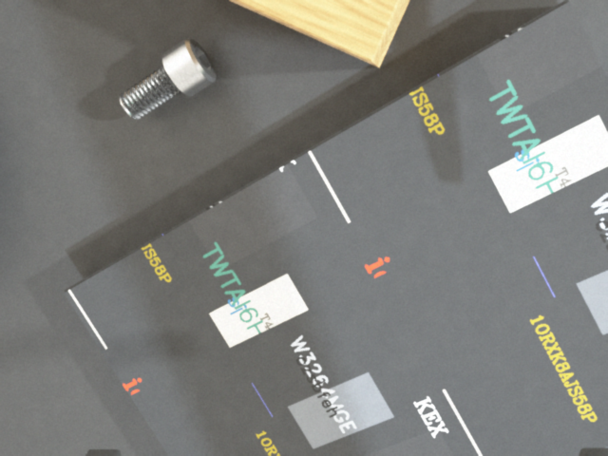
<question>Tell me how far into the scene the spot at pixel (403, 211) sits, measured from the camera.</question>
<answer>About 197 millimetres</answer>
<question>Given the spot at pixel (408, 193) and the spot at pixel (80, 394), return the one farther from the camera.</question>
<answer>The spot at pixel (80, 394)</answer>
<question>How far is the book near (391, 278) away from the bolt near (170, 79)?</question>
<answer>About 113 millimetres</answer>
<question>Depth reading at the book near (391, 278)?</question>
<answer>About 204 millimetres</answer>
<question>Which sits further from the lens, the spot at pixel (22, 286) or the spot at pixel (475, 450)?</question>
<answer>The spot at pixel (22, 286)</answer>
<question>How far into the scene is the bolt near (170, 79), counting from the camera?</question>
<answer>About 205 millimetres</answer>
